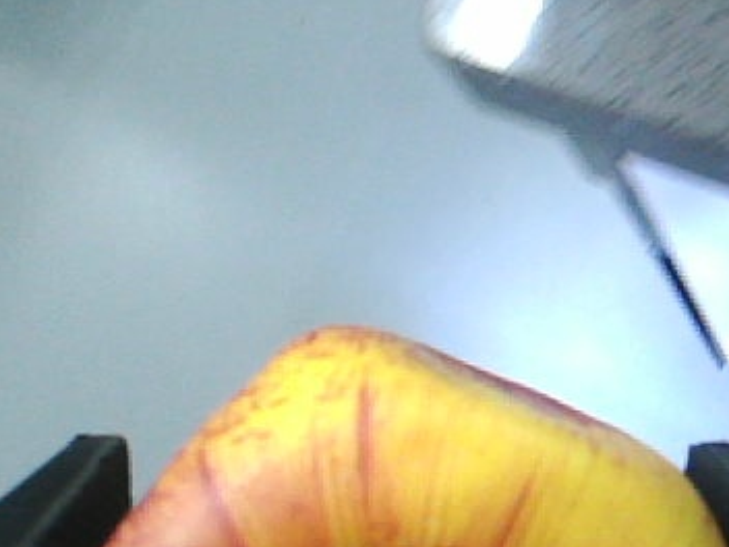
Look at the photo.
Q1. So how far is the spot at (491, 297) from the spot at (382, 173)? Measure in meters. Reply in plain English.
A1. The 3D distance between the spot at (491, 297) and the spot at (382, 173) comes to 0.209 m.

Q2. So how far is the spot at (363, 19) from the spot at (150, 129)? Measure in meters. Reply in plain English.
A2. The 3D distance between the spot at (363, 19) and the spot at (150, 129) comes to 0.322 m.

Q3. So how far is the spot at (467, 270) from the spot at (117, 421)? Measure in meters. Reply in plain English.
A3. The 3D distance between the spot at (467, 270) and the spot at (117, 421) comes to 0.482 m.

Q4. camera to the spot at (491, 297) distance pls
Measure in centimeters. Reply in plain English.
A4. The spot at (491, 297) appears at a camera distance of 113.5 cm.

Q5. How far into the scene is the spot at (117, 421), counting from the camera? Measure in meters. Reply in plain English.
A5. In camera coordinates, the spot at (117, 421) has a depth of 1.291 m.

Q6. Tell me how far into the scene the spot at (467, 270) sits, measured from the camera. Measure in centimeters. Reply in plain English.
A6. The camera is separated from the spot at (467, 270) by 115.4 cm.

